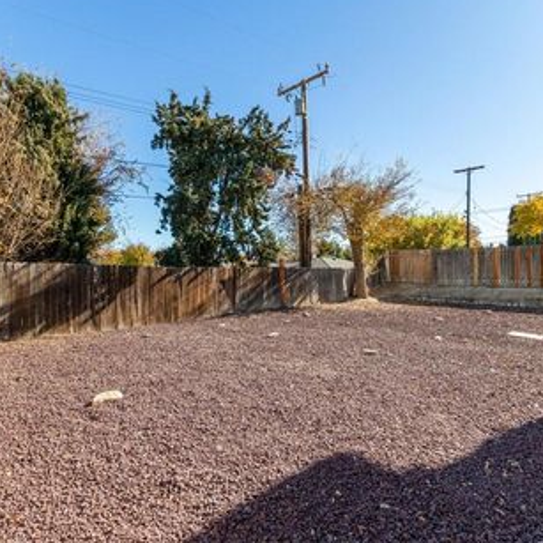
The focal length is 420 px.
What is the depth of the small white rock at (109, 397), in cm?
375.2
